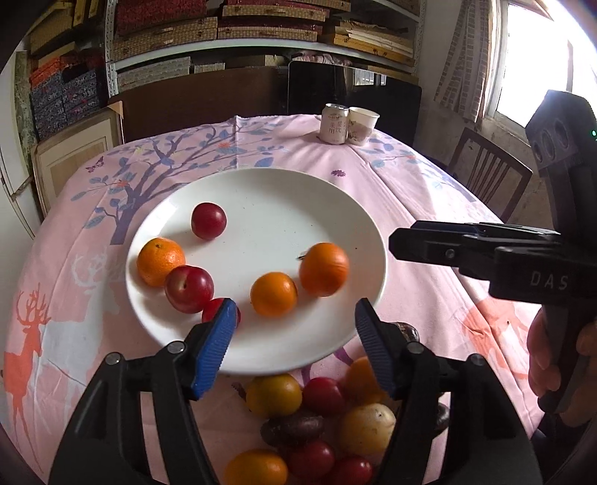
Dragging both straight at the camera, does the paper cup reach it before the blurred larger orange seen at (324,268)?
[a] no
[b] yes
[a]

If you crop this photo from the top edge downward, is the paper cup the last of the two to be cut away, compared with the blurred larger orange seen at (324,268)?
[a] yes
[b] no
[b]

